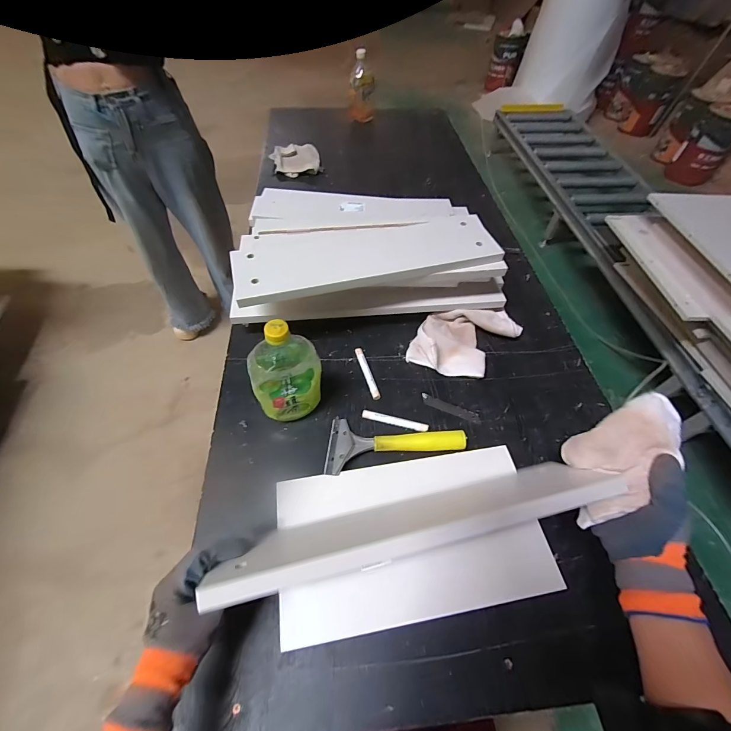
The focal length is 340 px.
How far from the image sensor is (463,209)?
90.9cm

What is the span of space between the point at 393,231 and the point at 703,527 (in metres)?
1.56

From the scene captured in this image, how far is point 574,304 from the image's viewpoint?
6.386ft

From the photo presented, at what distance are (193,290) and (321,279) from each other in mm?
1180

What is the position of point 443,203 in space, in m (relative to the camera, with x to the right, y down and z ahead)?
(0.206, -0.424, 0.900)

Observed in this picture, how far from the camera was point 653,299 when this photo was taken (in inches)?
54.67

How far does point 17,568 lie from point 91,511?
228mm

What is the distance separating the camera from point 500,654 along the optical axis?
0.40 m

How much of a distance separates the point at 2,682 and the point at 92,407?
86.0 centimetres

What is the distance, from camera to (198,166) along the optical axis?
112.6cm

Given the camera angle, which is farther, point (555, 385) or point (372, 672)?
point (555, 385)

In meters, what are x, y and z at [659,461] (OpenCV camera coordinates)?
(0.331, 0.109, 0.388)

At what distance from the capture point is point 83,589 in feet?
3.85

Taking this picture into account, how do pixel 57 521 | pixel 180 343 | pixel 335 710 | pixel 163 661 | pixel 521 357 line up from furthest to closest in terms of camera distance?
pixel 180 343
pixel 57 521
pixel 521 357
pixel 335 710
pixel 163 661

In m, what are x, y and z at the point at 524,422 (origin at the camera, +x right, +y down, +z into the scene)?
(0.267, 0.096, 0.577)

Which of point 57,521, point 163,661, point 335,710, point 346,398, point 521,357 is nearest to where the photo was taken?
point 163,661

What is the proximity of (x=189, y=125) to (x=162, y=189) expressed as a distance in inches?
8.44

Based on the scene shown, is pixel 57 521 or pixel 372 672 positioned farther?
pixel 57 521

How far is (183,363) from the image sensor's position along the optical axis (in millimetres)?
1570

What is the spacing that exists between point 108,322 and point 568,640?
7.304 feet

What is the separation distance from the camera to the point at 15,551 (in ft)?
3.74

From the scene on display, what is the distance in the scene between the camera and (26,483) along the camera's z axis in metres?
1.24

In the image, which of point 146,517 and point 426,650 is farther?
point 146,517
